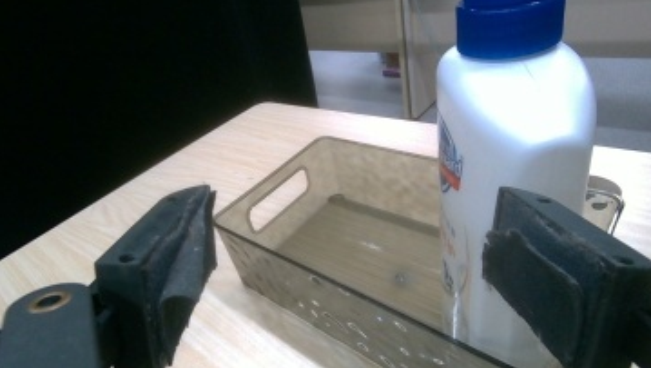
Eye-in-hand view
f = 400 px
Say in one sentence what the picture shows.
The picture shows a gripper's two dark jaws in front of a see-through brownish basket and a white bottle with a blue cap on a light wooden table.

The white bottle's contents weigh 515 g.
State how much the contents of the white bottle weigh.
515 g

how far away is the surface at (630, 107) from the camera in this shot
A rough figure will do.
roughly 155 centimeters

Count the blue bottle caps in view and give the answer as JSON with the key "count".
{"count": 1}

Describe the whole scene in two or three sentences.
A translucent, smoky-brown plastic basket sits on a light wood-grain table, with a white bottle with a blue cap standing at its right side. The dark jaws of a gripper reach in from the left and right edges. Behind the table there is a black area on the left and a grey floor with some pale furniture on the right.

